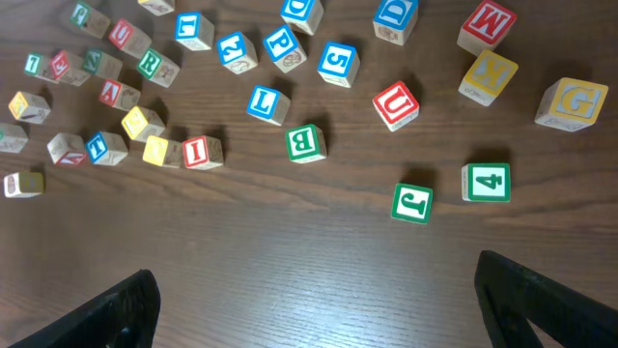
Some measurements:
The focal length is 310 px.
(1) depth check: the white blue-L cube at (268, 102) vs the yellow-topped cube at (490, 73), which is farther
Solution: The white blue-L cube.
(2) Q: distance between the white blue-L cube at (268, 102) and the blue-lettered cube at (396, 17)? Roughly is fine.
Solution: About 14 cm.
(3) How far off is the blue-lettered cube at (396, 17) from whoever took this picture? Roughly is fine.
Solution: About 28 cm.
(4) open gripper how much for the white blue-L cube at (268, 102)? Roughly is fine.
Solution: About 4 cm.
